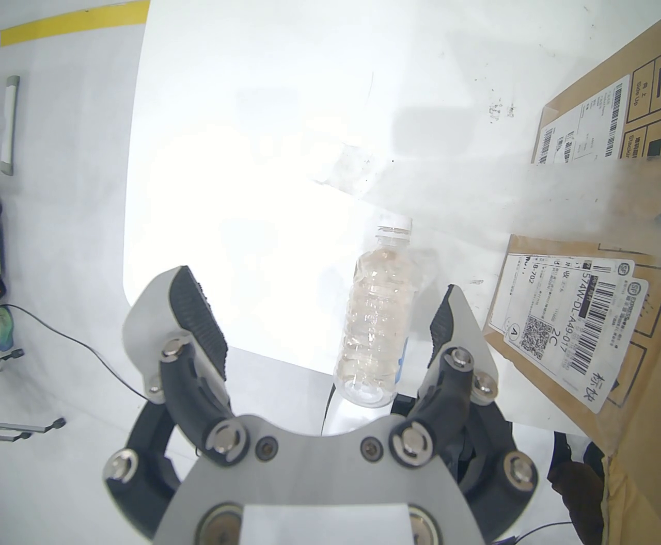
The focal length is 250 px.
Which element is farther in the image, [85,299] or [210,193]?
[85,299]

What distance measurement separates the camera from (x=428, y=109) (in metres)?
0.234

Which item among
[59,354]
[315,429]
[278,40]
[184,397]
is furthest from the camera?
[59,354]

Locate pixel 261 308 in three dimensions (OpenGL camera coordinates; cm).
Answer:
(-7.3, -4.1, -30.2)

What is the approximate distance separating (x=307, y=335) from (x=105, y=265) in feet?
4.016

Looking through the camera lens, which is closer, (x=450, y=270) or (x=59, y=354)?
(x=450, y=270)

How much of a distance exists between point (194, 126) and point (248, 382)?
0.997 metres

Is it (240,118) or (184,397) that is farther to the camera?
(240,118)

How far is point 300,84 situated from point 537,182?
256 millimetres

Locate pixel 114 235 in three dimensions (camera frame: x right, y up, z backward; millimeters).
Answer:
(-894, 172, -1026)

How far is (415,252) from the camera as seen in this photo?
26.0cm

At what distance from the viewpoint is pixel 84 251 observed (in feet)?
3.508

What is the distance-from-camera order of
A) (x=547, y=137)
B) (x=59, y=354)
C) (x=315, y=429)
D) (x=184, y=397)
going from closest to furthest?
(x=184, y=397) < (x=547, y=137) < (x=315, y=429) < (x=59, y=354)

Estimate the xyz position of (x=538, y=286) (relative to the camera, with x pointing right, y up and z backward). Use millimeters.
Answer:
(174, -9, -189)

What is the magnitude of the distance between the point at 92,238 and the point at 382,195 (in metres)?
1.354

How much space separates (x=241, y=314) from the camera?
308mm

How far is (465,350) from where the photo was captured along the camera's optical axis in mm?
89

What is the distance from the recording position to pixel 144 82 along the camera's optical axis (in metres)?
0.277

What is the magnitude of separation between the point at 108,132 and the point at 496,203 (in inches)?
54.45

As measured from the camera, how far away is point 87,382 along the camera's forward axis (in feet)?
3.925

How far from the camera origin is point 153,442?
0.230 ft

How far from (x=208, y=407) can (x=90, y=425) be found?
1.882 m

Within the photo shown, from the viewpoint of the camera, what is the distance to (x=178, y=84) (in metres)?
0.271
